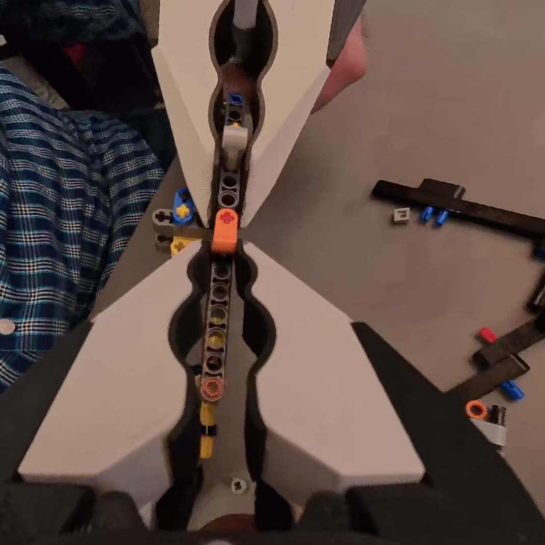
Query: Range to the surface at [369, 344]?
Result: 0.092 m
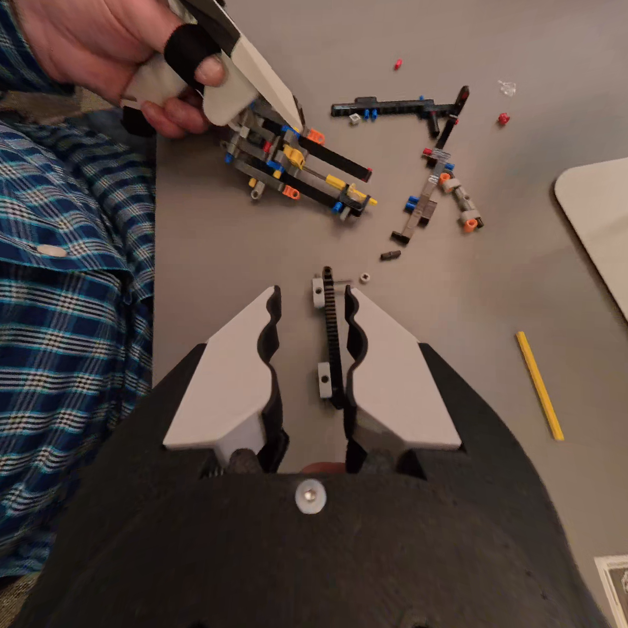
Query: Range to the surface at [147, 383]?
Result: 0.212 m
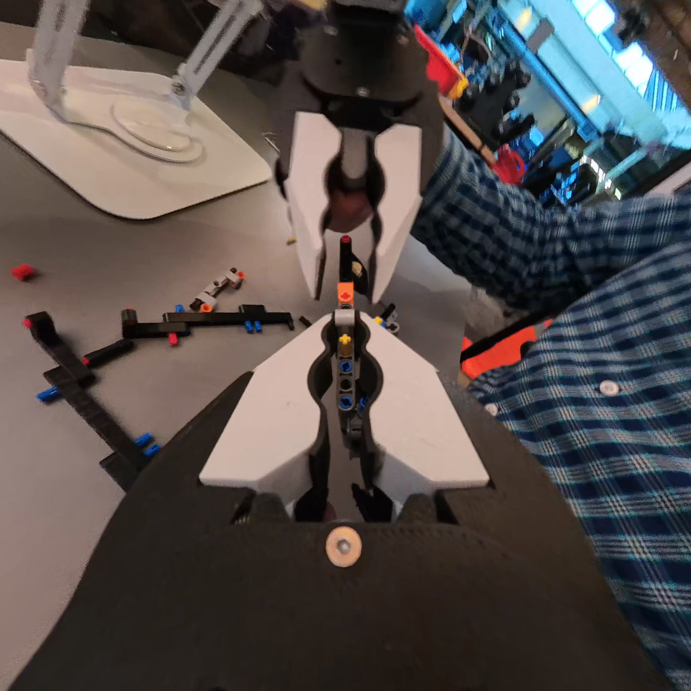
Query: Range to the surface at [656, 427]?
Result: 0.181 m
